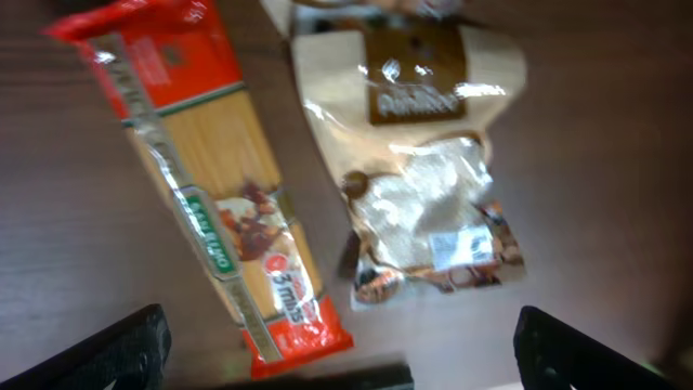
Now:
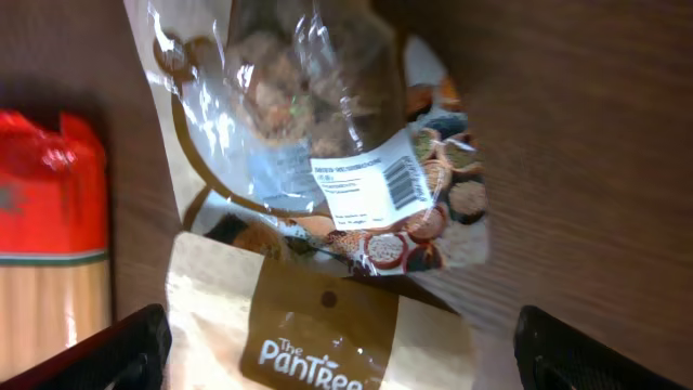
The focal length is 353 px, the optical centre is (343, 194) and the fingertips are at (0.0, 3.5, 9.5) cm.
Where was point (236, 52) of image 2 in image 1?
out of view
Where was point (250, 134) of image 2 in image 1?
out of view
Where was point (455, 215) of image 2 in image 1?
out of view
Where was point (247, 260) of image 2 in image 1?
[349, 37]
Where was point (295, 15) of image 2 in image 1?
out of view
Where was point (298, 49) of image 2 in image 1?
out of view
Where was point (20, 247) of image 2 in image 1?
[195, 90]
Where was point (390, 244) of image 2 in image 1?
out of view
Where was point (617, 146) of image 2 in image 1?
out of view
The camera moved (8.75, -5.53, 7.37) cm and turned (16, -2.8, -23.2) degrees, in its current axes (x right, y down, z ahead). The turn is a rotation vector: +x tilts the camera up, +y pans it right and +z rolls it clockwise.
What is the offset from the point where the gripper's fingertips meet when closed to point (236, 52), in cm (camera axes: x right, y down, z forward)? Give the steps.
Match in image 1: out of view, so can't triangulate
Depth ≈ 14.5 cm
Right of the camera = (x − centre x) × depth ÷ focal length = (236 − 343) × 14.5 ÷ 353 = -4.4 cm
Down from the camera = (y − centre y) × depth ÷ focal length = (52 − 194) × 14.5 ÷ 353 = -5.8 cm
Offset = (right, down, depth) − fingertips = (-4.4, -5.8, 14.5) − (0.0, 3.5, 9.5) = (-4.4, -9.3, 5.0) cm
Between the fingers? no
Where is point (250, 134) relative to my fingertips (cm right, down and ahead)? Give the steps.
Match in image 1: out of view, so can't triangulate
Depth ≈ 16.9 cm
Right of the camera = (x − centre x) × depth ÷ focal length = (250 − 343) × 16.9 ÷ 353 = -4.5 cm
Down from the camera = (y − centre y) × depth ÷ focal length = (134 − 194) × 16.9 ÷ 353 = -2.9 cm
Offset = (right, down, depth) − fingertips = (-4.5, -2.9, 16.9) − (0.0, 3.5, 9.5) = (-4.5, -6.4, 7.4) cm
Between the fingers? no
